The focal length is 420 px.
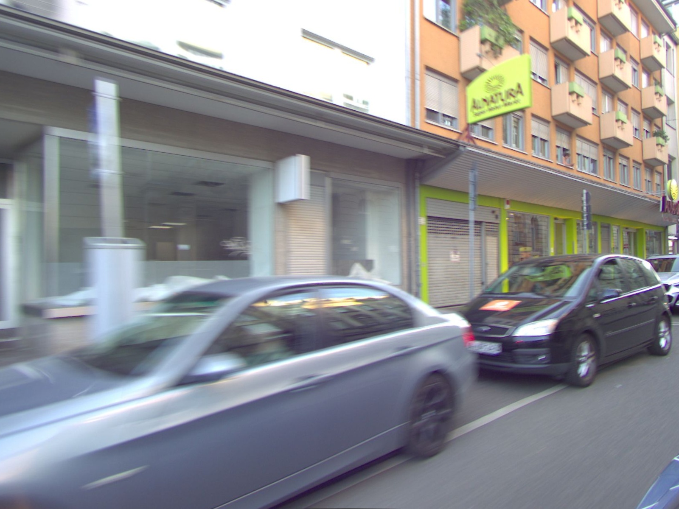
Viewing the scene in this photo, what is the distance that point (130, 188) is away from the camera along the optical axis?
422 inches

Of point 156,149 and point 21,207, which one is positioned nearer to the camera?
point 156,149

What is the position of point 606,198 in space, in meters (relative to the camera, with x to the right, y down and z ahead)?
(10.83, -2.21, 16.84)

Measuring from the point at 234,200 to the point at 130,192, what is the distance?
289cm

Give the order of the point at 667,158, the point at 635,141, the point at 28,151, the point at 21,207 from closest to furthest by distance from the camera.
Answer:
the point at 28,151
the point at 21,207
the point at 635,141
the point at 667,158

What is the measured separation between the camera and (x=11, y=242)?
303 inches

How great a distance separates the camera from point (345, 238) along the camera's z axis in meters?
11.9

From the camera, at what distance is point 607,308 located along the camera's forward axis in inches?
205

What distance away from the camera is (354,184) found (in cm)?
1059

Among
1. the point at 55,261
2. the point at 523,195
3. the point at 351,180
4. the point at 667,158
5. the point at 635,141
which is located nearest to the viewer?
the point at 55,261

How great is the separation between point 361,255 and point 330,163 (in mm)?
2988

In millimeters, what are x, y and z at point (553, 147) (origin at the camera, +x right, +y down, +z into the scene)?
(8257, -3959, 16022)

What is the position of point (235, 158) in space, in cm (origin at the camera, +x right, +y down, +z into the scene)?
(-192, -171, 783)

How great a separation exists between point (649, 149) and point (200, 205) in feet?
78.3

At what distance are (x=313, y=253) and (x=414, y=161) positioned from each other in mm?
4027

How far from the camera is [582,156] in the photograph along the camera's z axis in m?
18.1

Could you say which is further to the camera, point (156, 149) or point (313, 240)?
point (313, 240)

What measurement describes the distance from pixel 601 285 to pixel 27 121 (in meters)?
8.62

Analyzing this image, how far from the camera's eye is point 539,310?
196 inches

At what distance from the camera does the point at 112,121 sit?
166 inches

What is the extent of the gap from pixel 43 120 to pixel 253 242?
11.8 feet

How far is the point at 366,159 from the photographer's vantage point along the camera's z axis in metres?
9.97

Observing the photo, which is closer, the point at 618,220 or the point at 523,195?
the point at 523,195
